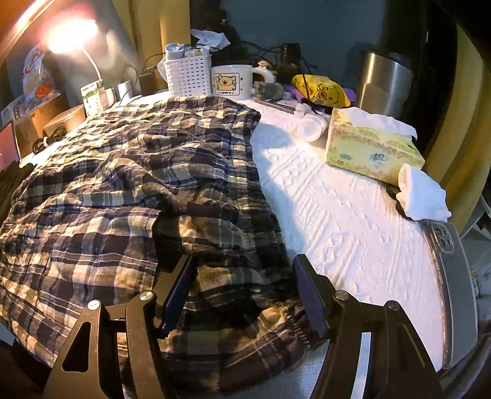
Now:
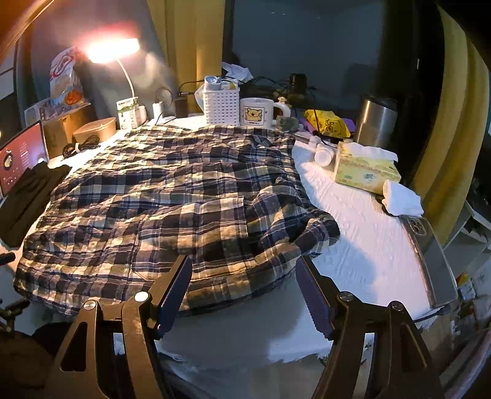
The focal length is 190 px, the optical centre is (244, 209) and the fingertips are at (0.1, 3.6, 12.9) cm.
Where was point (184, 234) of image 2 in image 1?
[81, 264]
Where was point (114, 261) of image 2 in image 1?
[31, 285]
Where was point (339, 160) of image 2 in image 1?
[332, 131]
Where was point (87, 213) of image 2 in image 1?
[25, 220]
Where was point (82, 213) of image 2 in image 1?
[23, 220]
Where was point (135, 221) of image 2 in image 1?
[54, 233]
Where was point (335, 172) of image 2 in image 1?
[327, 149]
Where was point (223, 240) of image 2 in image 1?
[116, 288]
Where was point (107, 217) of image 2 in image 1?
[38, 224]
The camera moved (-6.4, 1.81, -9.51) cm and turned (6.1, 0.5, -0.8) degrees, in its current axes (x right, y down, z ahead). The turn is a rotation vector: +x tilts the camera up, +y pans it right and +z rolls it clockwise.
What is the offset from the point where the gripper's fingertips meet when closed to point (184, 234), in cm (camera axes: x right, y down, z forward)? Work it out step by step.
Same point in image 1: (81, 264)
Lens distortion: too large to triangulate
Depth ≈ 19.1 cm
Right of the camera ≈ -6.3 cm
Down from the camera ≈ 2.7 cm
Offset = (right, down, depth) - fingertips = (-6.3, 2.7, 19.1) - (0.1, 3.6, 12.9) = (-6.4, -0.9, 6.2) cm
If I closed now, would that point be between the fingertips? no
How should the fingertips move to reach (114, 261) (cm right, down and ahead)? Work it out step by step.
Same point in image 1: (31, 285)
Lens distortion: too large to triangulate
Depth ≈ 16.0 cm
Right of the camera ≈ -13.6 cm
Down from the camera ≈ 5.5 cm
Offset = (right, down, depth) - fingertips = (-13.6, 5.5, 16.0) - (0.1, 3.6, 12.9) = (-13.7, 1.9, 3.1) cm
If I closed now, would that point be between the fingertips? no
